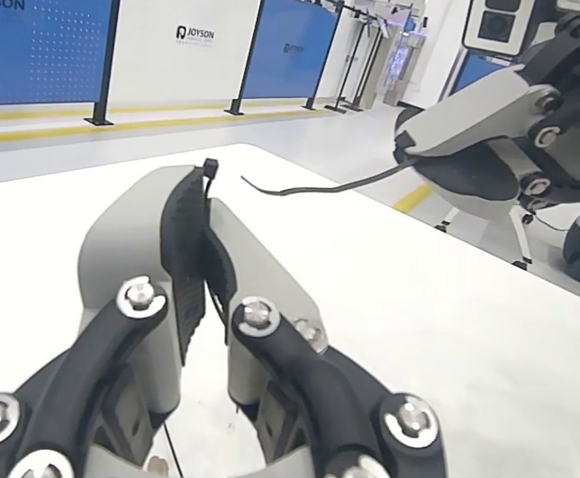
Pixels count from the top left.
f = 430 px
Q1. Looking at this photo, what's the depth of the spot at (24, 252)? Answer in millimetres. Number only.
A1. 344

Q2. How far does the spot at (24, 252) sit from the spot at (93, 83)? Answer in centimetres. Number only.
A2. 220.8

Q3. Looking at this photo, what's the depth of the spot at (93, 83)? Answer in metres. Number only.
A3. 2.182

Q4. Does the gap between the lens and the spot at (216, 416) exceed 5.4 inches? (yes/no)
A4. yes

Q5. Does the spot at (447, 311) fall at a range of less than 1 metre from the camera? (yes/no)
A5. yes

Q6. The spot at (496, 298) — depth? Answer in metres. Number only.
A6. 0.533

